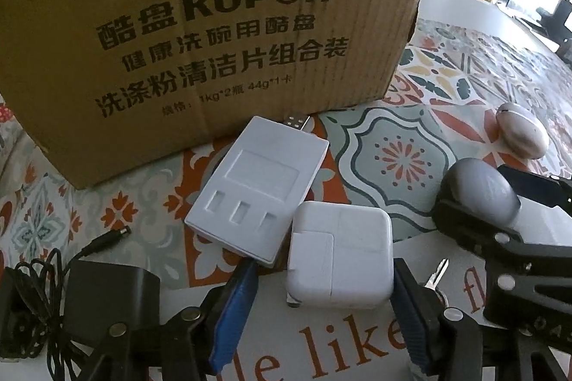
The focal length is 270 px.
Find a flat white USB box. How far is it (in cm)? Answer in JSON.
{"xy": [260, 178], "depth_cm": 12.9}
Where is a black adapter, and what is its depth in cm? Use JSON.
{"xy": [112, 299], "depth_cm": 8.2}
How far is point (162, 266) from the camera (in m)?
0.117
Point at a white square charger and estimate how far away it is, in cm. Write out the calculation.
Location: (337, 252)
Edge pixels: (289, 251), (393, 262)
Size in the image = √((393 - 289)² + (262 - 251)²) = 105 px
True size ≈ 4.2 cm
Depth = focal length · true size / size in the image = 270 · 4.2 / 105 = 10.8 cm
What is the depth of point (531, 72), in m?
0.302
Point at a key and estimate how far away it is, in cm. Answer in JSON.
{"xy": [436, 276], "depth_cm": 13.0}
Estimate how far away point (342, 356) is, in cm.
10.8
